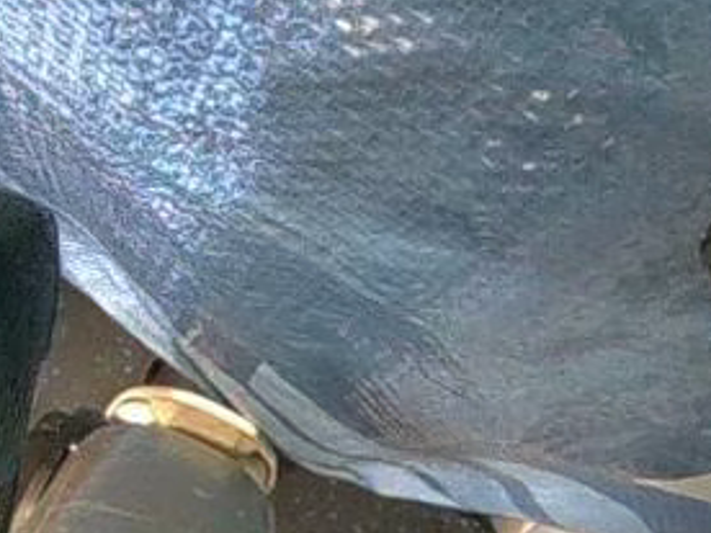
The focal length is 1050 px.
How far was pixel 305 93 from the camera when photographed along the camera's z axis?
113 millimetres

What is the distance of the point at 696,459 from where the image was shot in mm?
136

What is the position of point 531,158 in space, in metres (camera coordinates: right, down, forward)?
(0.017, -0.011, 0.106)

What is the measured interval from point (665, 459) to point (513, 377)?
23 mm

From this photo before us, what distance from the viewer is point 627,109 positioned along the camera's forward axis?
9.5cm

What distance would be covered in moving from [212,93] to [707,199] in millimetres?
57

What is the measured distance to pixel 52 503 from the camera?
0.828 feet

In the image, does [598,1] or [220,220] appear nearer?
[598,1]

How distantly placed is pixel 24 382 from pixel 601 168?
0.06m

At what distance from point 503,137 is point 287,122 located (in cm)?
2.7

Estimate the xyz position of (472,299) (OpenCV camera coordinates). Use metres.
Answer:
(0.015, 0.004, 0.136)

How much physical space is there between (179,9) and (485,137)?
0.04 metres

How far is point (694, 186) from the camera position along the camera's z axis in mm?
98

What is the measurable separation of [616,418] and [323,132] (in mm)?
59

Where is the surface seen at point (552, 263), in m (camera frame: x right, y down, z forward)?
(0.022, 0.000, 0.120)

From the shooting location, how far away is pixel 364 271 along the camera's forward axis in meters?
0.14

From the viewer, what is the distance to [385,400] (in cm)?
19.2

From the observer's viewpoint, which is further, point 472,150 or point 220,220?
point 220,220

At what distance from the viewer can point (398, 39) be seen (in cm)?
9.9

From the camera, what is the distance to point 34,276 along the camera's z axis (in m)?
0.09

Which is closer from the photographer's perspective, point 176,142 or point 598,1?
point 598,1
